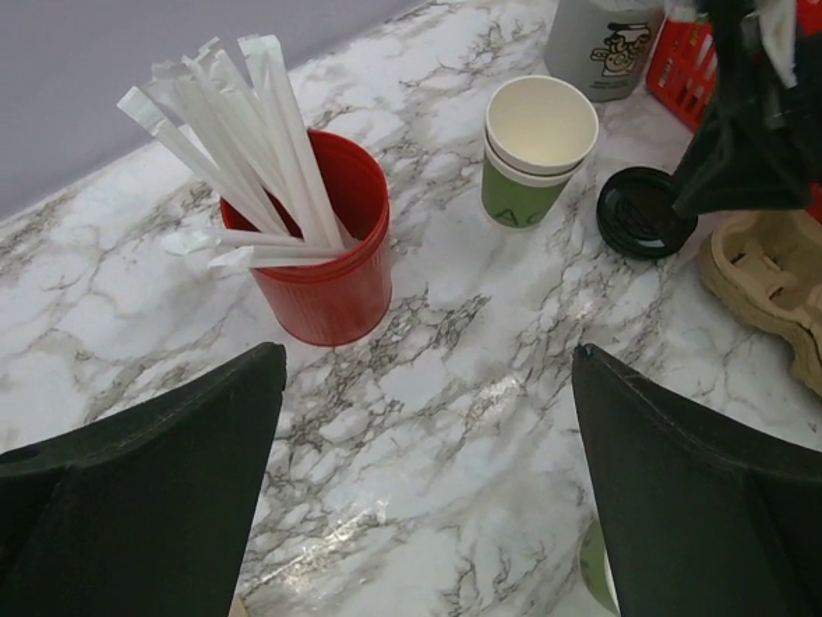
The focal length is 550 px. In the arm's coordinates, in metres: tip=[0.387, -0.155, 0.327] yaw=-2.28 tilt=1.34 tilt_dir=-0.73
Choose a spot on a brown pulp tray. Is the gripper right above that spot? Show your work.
Brown pulp tray: at (803, 296)
Spot straight below the gripper: (416, 490)
Gap right in the picture ≈ 0.317 m
Gap up in the picture ≈ 0.144 m
Picture right, in the arm's axes = (cos(yaw), sin(yaw)) = (cos(-2.28), sin(-2.28)) = (-0.651, -0.759)
Picture up, in the arm's axes = (-sin(yaw), cos(yaw)) = (0.759, -0.651)
Move = gap right × picture right + gap up × picture up = 0.317 × (-0.651, -0.759) + 0.144 × (0.759, -0.651) = (-0.097, -0.334) m
New position = tip + move = (0.387, -0.155) + (-0.097, -0.334) = (0.290, -0.489) m
Length of the move = √((-0.097)² + (-0.334)²) = 0.348 m
Lined up (within 0.02 m)? 0.348 ≥ 0.02, so no
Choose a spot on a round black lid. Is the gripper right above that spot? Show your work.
Round black lid: at (645, 212)
Spot straight below the gripper: (416, 490)
Gap right in the picture ≈ 0.213 m
Gap up in the picture ≈ 0.248 m
Picture right, in the arm's axes = (cos(yaw), sin(yaw)) = (cos(-2.28), sin(-2.28)) = (-0.651, -0.759)
Picture up, in the arm's axes = (-sin(yaw), cos(yaw)) = (0.759, -0.651)
Move = gap right × picture right + gap up × picture up = 0.213 × (-0.651, -0.759) + 0.248 × (0.759, -0.651) = (0.050, -0.323) m
New position = tip + move = (0.387, -0.155) + (0.050, -0.323) = (0.437, -0.478) m
Length of the move = √(0.050² + (-0.323)²) = 0.327 m
Lined up (within 0.02 m)? 0.327 ≥ 0.02, so no
